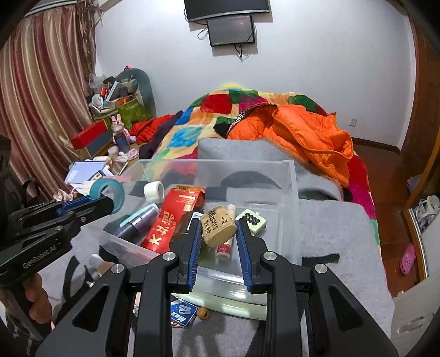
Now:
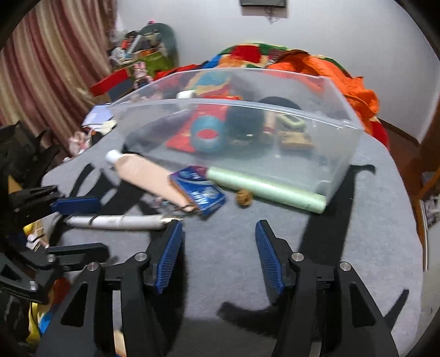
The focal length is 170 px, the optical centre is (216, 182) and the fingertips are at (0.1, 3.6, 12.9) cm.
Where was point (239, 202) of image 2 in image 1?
[200, 317]
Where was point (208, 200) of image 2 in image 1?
[185, 316]
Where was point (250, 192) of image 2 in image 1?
[209, 308]
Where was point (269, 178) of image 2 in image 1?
[224, 299]
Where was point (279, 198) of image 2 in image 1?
[233, 313]
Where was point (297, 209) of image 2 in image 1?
[248, 319]
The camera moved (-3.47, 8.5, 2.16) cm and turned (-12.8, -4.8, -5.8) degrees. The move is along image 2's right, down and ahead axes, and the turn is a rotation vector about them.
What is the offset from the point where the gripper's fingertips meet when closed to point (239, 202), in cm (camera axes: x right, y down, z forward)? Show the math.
Same point in image 1: (200, 317)
Lens distortion: too large to triangulate
Depth by eye ≈ 13.7 cm
Right of the camera = (x - centre x) × depth / focal length = (239 - 216) × 13.7 / 170 = 1.9 cm
Down from the camera = (y - centre y) × depth / focal length = (202 - 182) × 13.7 / 170 = 1.6 cm
Offset = (right, down, depth) - fingertips = (1.9, 1.6, 13.7) - (0.1, 3.6, 12.9) = (1.8, -2.0, 0.8) cm
Between the fingers? maybe
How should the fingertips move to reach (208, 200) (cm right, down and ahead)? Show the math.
Same point in image 1: (185, 316)
Lens distortion: too large to triangulate
Depth by eye ≈ 13.5 cm
Right of the camera = (x - centre x) × depth / focal length = (208 - 216) × 13.5 / 170 = -0.6 cm
Down from the camera = (y - centre y) × depth / focal length = (200 - 182) × 13.5 / 170 = 1.4 cm
Offset = (right, down, depth) - fingertips = (-0.6, 1.4, 13.5) - (0.1, 3.6, 12.9) = (-0.7, -2.2, 0.6) cm
Between the fingers? no
